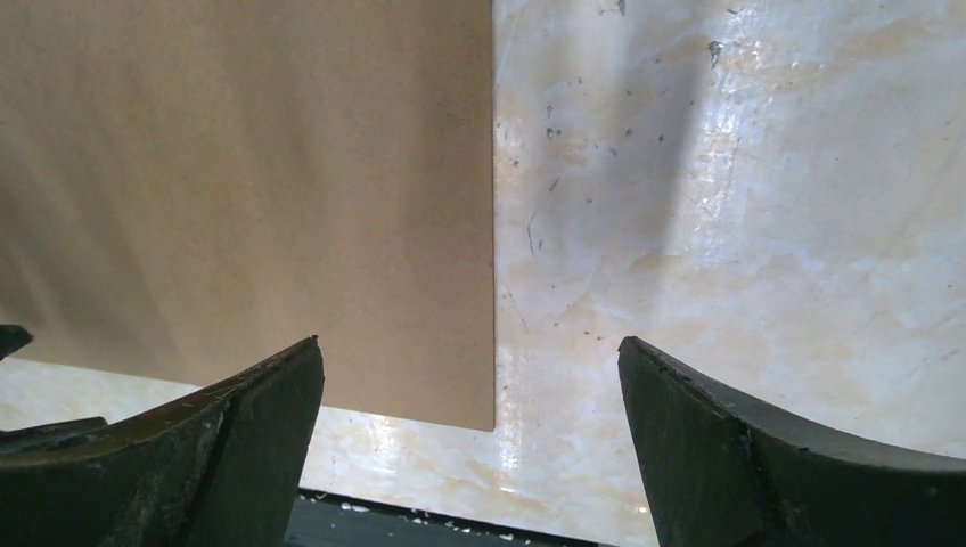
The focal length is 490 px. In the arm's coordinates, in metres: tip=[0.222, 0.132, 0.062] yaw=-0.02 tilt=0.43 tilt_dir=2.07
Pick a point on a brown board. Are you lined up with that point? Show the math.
Brown board: at (246, 139)
Where the gripper would land: (500, 271)
Error right in the image: about -0.097 m
Error up in the image: about 0.045 m
Image right, in the arm's axes = (cos(yaw), sin(yaw)) = (cos(-0.02), sin(-0.02)) = (1.000, -0.020)
Image up, in the arm's axes = (-sin(yaw), cos(yaw)) = (0.020, 1.000)
Move = error right * image right + error up * image up = -0.097 * (1.000, -0.020) + 0.045 * (0.020, 1.000) = (-0.096, 0.047) m
Target = tip + move = (0.222, 0.132) + (-0.096, 0.047) = (0.126, 0.179) m
Distance to move = sqrt((-0.096)^2 + 0.047^2) = 0.107 m
Lined up (within 0.02 m)? 0.107 >= 0.02, so no
